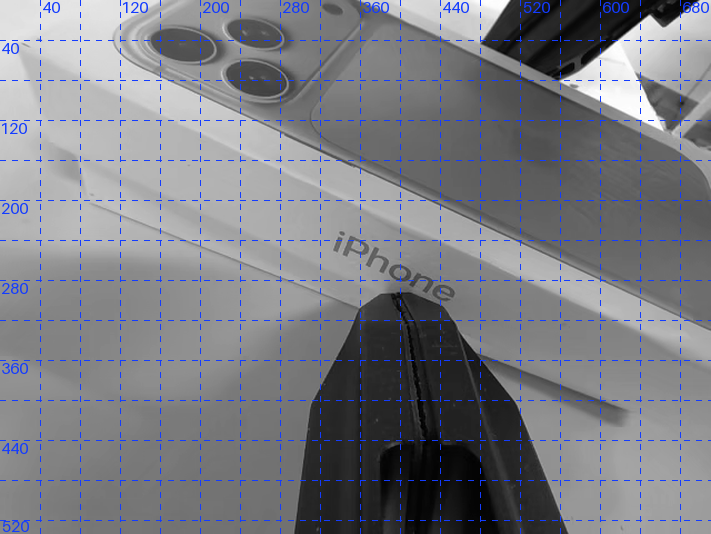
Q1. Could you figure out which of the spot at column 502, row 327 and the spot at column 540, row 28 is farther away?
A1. The spot at column 540, row 28.

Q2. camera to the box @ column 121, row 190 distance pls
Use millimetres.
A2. Roughly 104 mm.

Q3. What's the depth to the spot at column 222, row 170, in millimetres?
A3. Roughly 85 mm.

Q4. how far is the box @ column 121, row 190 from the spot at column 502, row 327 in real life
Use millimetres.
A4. Roughly 94 mm.

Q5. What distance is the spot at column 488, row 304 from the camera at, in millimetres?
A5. Roughly 89 mm.

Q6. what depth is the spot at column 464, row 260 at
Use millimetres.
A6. Roughly 82 mm.

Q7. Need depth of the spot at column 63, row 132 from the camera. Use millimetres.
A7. Roughly 92 mm.

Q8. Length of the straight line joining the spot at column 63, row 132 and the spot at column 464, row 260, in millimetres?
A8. Roughly 87 mm.

